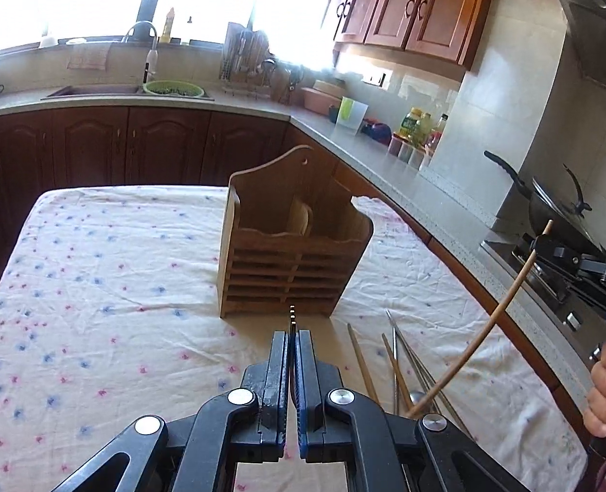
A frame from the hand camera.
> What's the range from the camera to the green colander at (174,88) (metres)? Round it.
1.22
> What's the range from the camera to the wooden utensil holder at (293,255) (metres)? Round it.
0.30
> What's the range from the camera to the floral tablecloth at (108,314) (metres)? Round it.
0.27
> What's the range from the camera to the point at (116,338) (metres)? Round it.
0.25
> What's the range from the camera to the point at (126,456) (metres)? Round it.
0.05
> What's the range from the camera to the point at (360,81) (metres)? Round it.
1.72
